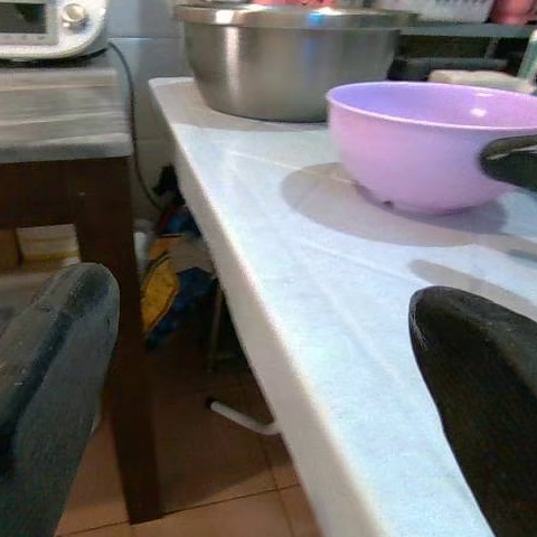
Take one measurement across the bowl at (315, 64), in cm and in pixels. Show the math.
Real size ≈ 21.9 cm
Endpoints: (188, 59), (388, 67)
Apparent size = sqrt((388 - 188)^2 + (67 - 59)^2) = 200 px
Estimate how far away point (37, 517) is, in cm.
6.5
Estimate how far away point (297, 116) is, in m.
0.48
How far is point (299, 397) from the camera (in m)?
0.16
